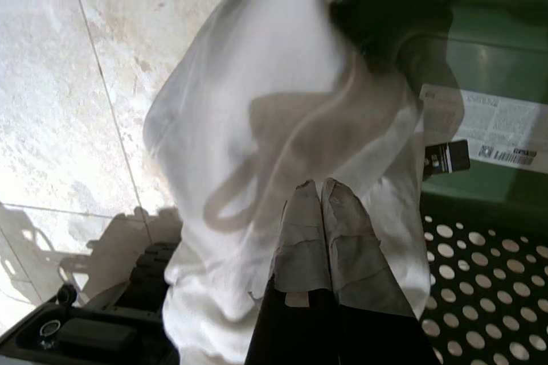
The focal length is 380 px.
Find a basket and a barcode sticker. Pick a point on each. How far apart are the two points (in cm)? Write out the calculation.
Basket: at (521, 188), depth: about 43.2 cm
Barcode sticker: at (515, 131), depth: about 40.0 cm
Gap in the image plane: about 6.5 cm
Depth gap = 43.2 - 40.0 = 3.2 cm
Straight-line distance = sqrt(gap in the image plane^2 + depth gap^2) = sqrt(6.5^2 + 3.2^2) = 7.2 cm
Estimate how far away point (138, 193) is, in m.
0.587
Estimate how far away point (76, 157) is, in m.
0.565
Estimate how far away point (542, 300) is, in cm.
38.3
